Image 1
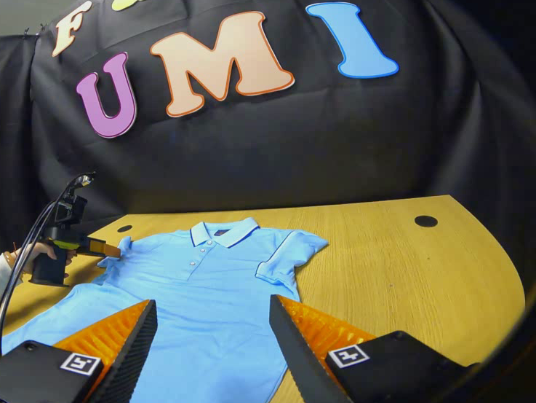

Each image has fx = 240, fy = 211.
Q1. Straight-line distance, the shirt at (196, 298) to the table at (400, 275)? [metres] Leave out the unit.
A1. 0.321

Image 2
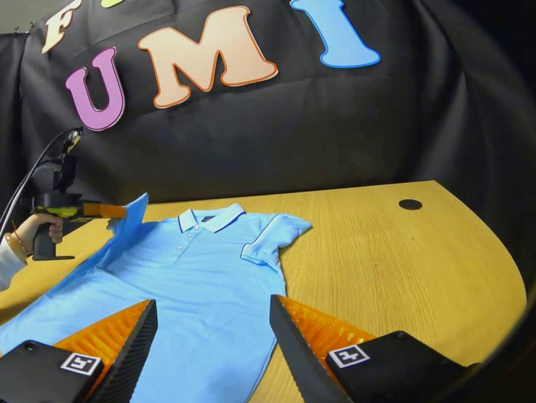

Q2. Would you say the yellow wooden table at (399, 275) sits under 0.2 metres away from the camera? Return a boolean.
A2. false

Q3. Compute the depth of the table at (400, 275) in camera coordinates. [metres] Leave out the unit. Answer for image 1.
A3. 0.303

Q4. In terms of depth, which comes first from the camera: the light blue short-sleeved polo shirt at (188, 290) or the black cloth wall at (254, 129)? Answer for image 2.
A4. light blue short-sleeved polo shirt

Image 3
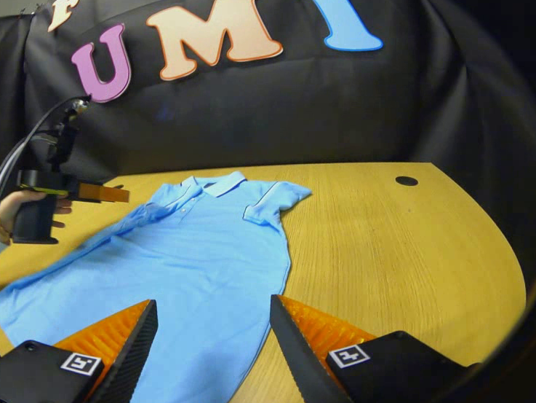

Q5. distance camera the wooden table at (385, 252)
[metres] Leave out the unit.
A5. 0.279

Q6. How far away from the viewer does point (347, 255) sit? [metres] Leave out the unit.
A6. 0.287

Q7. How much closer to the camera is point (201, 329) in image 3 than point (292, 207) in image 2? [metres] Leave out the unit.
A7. 0.371

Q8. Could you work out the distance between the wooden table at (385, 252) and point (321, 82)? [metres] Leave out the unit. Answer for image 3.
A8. 0.512

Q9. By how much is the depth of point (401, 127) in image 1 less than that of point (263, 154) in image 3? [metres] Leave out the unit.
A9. 0.159

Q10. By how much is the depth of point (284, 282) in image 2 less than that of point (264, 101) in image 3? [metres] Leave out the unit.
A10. 0.293

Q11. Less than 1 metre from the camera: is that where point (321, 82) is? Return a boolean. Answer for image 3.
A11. true

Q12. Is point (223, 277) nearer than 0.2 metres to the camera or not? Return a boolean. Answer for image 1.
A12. false

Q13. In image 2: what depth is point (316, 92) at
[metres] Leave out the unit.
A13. 0.543

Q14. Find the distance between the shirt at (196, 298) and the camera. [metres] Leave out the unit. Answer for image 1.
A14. 0.320

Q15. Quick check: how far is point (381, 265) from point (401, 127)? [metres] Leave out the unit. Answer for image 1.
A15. 0.418

